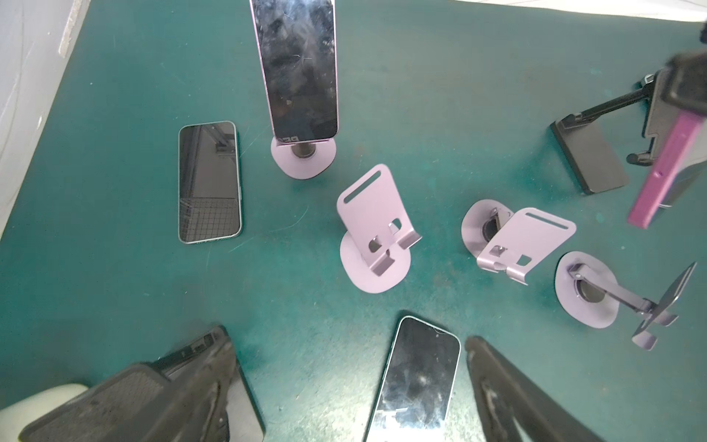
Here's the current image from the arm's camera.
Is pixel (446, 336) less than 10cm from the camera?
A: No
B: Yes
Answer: A
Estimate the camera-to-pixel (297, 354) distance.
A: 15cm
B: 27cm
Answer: B
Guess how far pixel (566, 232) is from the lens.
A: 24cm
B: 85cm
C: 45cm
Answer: A
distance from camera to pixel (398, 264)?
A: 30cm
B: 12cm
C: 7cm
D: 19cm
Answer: A
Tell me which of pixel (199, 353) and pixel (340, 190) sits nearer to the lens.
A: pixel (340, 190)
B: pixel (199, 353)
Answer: B
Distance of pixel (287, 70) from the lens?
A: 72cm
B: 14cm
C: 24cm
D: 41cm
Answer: C
